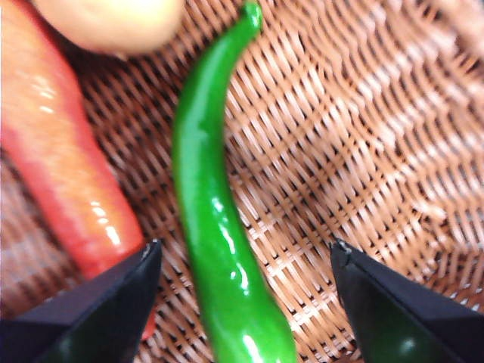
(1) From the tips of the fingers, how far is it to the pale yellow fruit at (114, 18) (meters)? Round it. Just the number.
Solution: 0.10
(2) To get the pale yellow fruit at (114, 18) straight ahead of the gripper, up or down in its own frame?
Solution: up
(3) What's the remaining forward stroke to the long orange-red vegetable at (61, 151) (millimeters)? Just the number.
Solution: 13
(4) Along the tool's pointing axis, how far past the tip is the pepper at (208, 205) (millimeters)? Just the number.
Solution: 11
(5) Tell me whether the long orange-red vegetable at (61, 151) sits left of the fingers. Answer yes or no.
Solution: Yes.
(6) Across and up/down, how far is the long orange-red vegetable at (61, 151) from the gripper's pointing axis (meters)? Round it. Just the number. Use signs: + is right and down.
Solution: [-0.07, -0.04]
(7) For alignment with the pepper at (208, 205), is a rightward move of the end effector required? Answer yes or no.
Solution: No.
